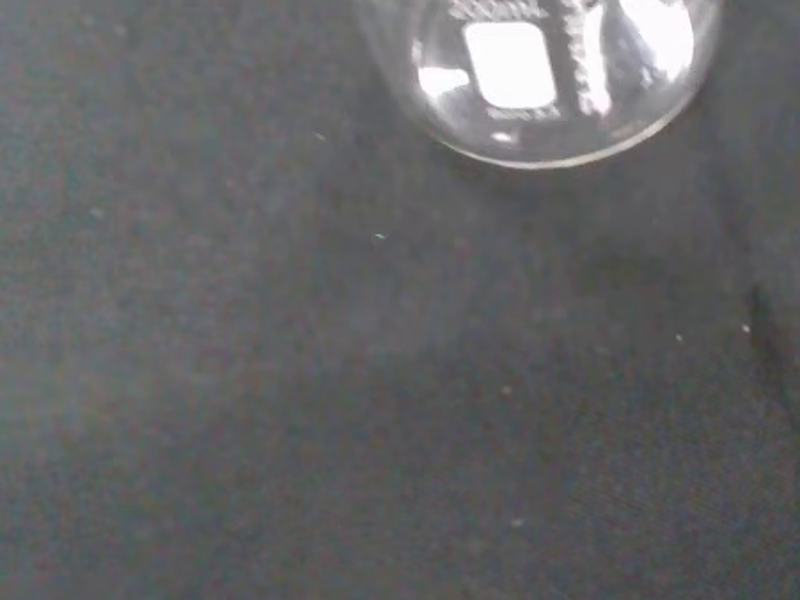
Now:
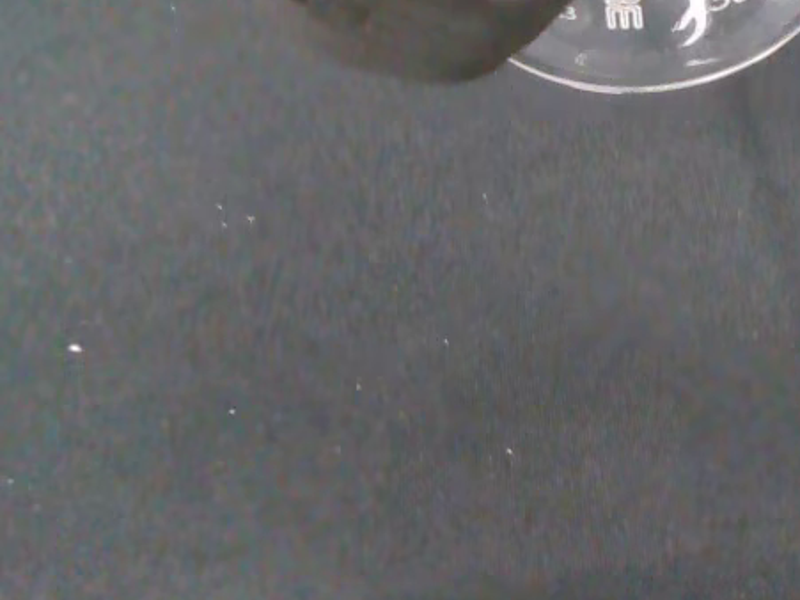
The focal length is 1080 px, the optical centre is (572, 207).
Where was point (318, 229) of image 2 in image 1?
[184, 33]
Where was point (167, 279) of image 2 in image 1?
[28, 89]
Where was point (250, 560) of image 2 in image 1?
[110, 350]
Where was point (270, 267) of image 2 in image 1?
[134, 72]
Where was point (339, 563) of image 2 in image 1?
[201, 349]
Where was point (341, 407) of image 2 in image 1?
[205, 202]
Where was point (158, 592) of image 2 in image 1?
[16, 384]
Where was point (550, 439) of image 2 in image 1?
[420, 222]
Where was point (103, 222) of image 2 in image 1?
out of view
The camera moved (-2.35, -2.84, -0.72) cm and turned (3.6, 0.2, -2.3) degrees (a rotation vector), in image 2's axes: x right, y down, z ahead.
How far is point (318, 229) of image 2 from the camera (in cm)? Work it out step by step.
In image 1: (184, 33)
Lens distortion: small
Without the rotation = (184, 33) rotated by (-3.6, -0.2, 2.3) degrees = (189, 86)
Shift in y = 86 - 229 = -143 px
Pixels from centre = 86 - 207 = -121 px
Depth = (focal length * move down - pixels from centre * move ahead) / shift = (1080 * (-2.84) - (-121) * (-0.72)) / (-143) = (-3067.2 - 87.12) / (-143) = -3154.32 / (-143) = 22.1 cm
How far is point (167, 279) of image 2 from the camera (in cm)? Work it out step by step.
In image 1: (28, 89)
Lens distortion: small
Without the rotation = (28, 89) rotated by (-3.6, -0.2, 2.3) degrees = (30, 135)
Shift in y = 135 - 279 = -144 px
Pixels from centre = 135 - 207 = -72 px
Depth = (focal length * move down - pixels from centre * move ahead) / shift = (1080 * (-2.84) - (-72) * (-0.72)) / (-144) = (-3067.2 - 51.84) / (-144) = -3119.04 / (-144) = 21.7 cm
